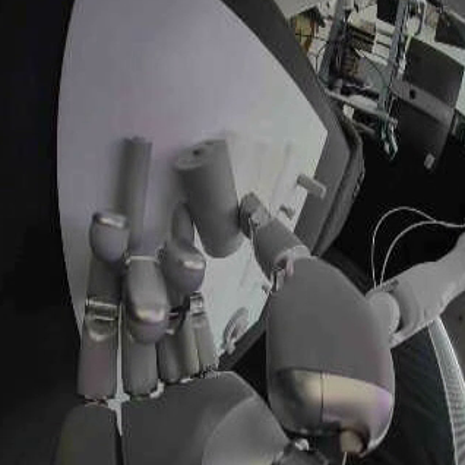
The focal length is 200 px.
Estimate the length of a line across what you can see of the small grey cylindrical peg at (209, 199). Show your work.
Actual size ≈ 3.0 cm
Edge pixels: (187, 204), (236, 195)
Size in the image = sqrt((236 - 187)^2 + (204 - 195)^2) = 50 px
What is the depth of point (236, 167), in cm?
14.7
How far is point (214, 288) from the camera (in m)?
0.230
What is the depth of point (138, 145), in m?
0.082
